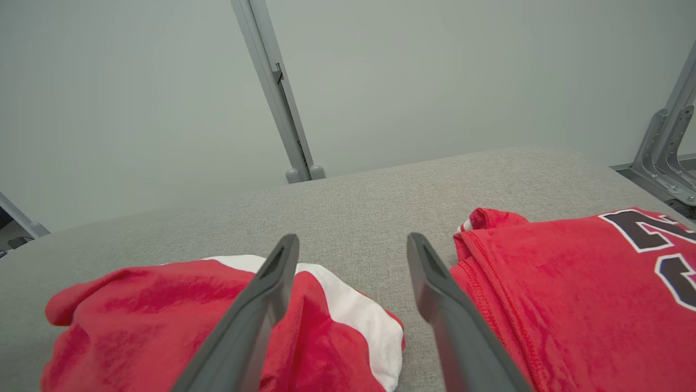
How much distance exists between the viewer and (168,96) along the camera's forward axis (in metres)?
0.65

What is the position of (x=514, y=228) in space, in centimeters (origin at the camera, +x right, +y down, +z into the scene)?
(13.3, 0.9, 21.1)

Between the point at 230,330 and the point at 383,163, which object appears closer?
the point at 230,330

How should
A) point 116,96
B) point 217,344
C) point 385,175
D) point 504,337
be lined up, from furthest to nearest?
point 116,96 > point 385,175 > point 504,337 > point 217,344

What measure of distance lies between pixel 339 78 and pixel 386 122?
0.515 feet

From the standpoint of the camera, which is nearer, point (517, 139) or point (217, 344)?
point (217, 344)

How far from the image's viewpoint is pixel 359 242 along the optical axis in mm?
283

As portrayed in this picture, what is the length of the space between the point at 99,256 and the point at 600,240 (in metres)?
0.57

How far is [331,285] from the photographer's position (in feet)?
0.64

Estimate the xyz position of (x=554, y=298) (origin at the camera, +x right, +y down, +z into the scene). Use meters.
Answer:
(0.129, 0.050, 0.163)

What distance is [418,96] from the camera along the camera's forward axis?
0.65 meters

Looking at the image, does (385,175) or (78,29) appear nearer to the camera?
(385,175)

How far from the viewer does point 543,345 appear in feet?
0.47

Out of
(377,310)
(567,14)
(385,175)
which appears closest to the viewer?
(377,310)

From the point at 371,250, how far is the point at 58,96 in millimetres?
923

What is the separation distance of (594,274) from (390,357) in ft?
0.47

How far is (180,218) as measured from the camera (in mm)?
417

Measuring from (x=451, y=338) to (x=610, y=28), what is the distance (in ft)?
2.81

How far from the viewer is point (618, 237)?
18.6 centimetres

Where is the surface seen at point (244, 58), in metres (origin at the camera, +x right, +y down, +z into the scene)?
(-0.236, -0.365, 0.607)

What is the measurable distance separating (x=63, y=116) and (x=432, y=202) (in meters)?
0.97

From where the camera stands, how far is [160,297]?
169 millimetres

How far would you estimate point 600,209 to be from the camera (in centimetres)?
26.2
